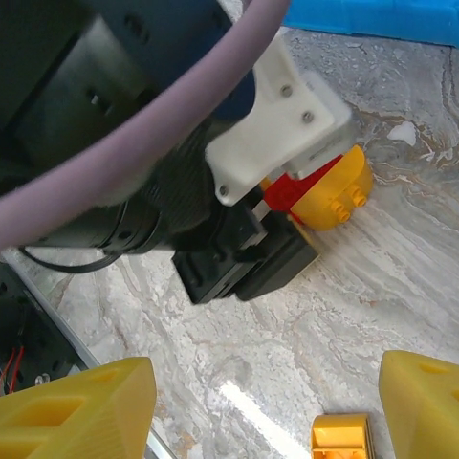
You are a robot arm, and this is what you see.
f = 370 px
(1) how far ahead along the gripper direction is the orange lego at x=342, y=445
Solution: 68 mm
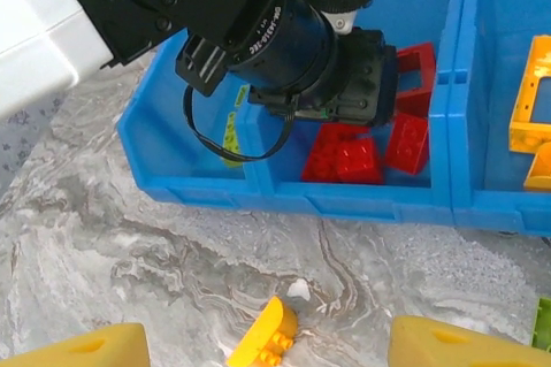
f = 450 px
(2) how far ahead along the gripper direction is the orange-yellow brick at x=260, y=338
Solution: 184 mm
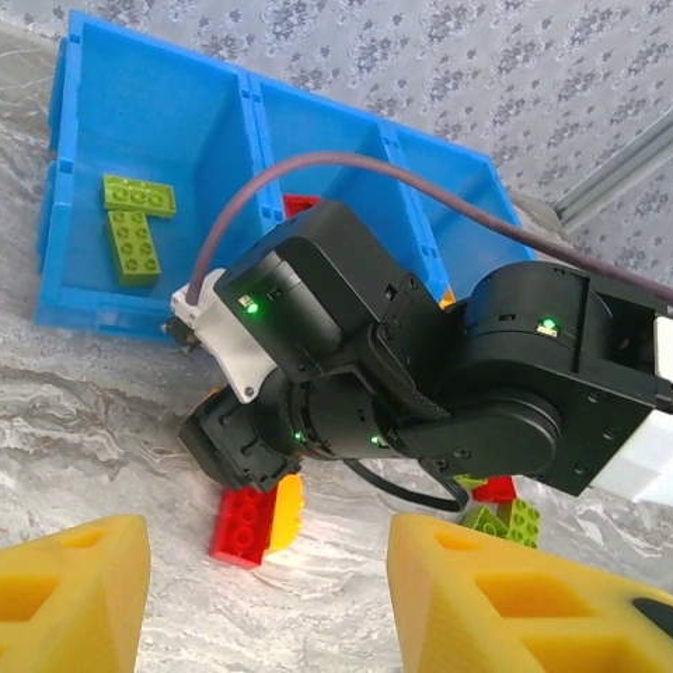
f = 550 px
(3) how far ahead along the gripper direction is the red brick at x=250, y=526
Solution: 216 mm
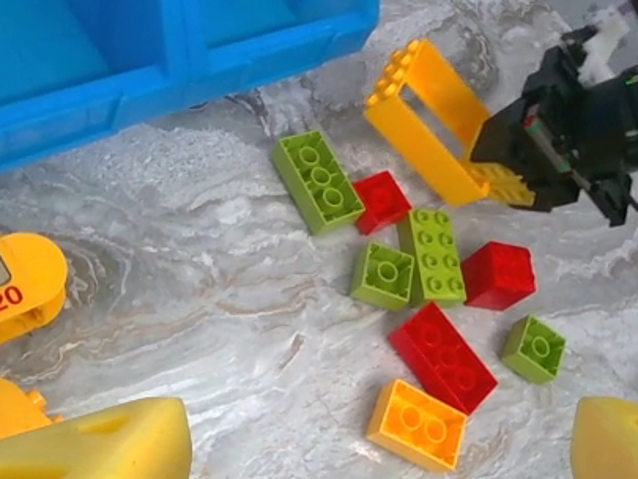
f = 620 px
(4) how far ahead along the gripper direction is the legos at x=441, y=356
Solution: 222 mm
